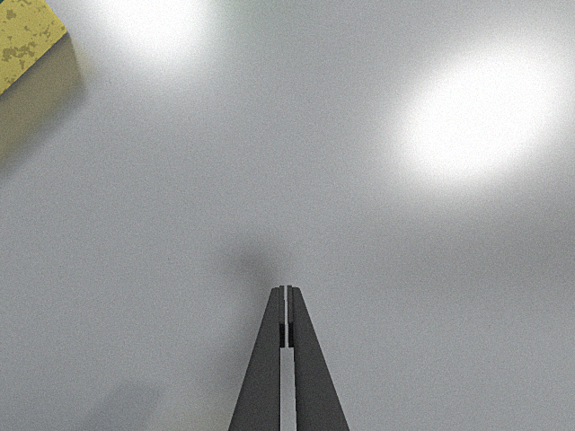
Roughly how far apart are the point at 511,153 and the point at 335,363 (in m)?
0.156

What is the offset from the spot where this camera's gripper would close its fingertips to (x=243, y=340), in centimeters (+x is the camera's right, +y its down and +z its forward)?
(-2.1, 3.3, 4.7)

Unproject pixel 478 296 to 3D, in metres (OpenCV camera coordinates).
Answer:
(0.103, 0.044, 0.186)

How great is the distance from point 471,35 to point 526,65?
0.128 ft

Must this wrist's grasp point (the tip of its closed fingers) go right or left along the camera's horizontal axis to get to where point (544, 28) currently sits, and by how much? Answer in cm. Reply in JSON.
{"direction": "right", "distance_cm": 16.1}

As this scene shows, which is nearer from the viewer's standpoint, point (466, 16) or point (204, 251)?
point (204, 251)

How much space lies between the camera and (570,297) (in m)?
0.191

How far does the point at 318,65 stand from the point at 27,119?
15.7 centimetres

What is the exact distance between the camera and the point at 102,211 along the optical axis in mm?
173

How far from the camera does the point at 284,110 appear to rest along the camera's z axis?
19.0 cm

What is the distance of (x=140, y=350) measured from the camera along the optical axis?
0.166 m

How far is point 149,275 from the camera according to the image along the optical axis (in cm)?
17.1

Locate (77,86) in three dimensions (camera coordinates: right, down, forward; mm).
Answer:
(-111, -68, 181)

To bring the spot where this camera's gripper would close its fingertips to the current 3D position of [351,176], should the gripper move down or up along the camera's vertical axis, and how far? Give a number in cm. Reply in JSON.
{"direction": "up", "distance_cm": 5.1}

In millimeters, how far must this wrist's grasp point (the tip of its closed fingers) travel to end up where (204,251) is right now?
67

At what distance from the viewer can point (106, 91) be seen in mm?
182

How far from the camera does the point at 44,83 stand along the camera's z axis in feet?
0.589

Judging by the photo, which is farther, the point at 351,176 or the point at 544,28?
the point at 544,28

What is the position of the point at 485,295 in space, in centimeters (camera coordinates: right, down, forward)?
(10.8, 4.4, 18.7)

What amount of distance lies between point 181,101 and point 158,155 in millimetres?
33

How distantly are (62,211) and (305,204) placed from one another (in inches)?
4.84

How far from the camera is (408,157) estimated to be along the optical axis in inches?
7.62

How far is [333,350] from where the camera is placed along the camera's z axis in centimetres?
17.5

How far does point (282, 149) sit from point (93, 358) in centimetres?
13.9
